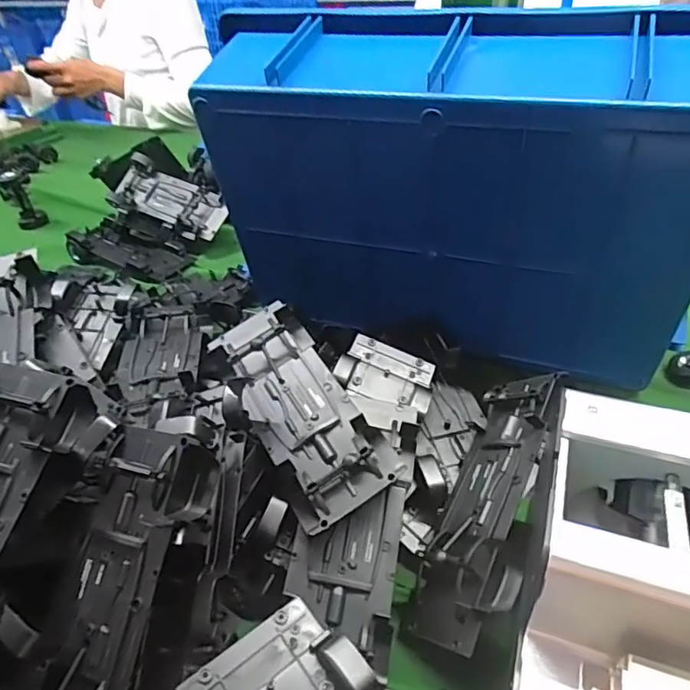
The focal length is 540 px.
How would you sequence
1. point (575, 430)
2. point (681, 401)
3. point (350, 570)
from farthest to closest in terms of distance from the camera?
point (681, 401)
point (350, 570)
point (575, 430)

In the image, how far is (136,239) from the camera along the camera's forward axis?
82.9cm

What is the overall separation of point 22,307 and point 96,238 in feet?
1.389

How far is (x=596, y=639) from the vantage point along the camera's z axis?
0.267 metres

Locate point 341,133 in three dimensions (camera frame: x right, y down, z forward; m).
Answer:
(-0.003, -0.168, 0.426)

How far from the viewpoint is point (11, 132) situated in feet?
3.849

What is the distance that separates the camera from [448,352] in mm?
489

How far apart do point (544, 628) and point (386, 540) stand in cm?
11.1

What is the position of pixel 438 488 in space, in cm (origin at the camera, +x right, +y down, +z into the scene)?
(6.8, 10.3, 38.6)

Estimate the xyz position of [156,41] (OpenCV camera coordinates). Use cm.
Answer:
(-43.7, -70.4, 124.7)

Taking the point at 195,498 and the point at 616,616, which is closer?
the point at 616,616

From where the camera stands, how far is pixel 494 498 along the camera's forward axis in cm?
35.1

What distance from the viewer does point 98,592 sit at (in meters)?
0.293

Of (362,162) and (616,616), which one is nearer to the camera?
(616,616)

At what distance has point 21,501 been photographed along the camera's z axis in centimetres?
29.0

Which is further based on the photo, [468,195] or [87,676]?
[468,195]

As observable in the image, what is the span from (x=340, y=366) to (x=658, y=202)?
0.872 feet

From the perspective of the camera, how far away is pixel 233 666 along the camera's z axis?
26.3cm

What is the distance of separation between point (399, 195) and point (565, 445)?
260mm

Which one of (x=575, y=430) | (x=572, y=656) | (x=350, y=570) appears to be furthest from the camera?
(x=350, y=570)

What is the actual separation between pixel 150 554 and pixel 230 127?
329 mm

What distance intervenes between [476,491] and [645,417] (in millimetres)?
120

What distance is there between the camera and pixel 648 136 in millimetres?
362
